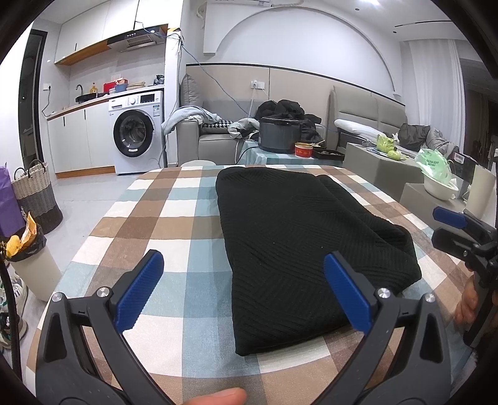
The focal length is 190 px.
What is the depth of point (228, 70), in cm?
223.1
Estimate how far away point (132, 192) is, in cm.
43.7
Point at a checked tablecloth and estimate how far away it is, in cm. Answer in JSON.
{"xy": [162, 218], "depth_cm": 34.0}
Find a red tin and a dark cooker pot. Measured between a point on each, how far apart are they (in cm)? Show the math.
Red tin: at (304, 150), depth ≈ 113.0 cm
Dark cooker pot: at (280, 134), depth ≈ 116.6 cm
Gap across the image ≈ 17.7 cm
Depth gap = 116.6 - 113.0 = 3.6 cm
Total distance = √(gap across the image² + depth gap²) = √(17.7² + 3.6²) = 18.1 cm
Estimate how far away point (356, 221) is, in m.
0.288
